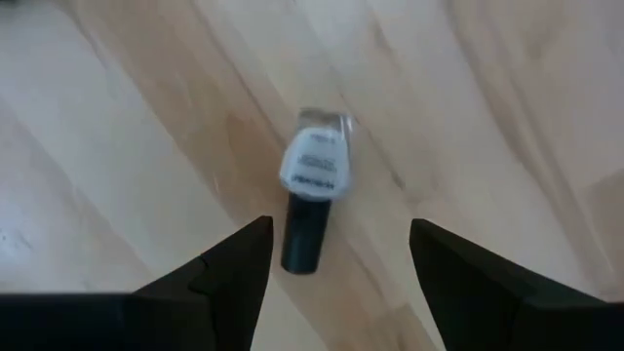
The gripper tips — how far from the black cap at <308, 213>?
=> 1.6 centimetres
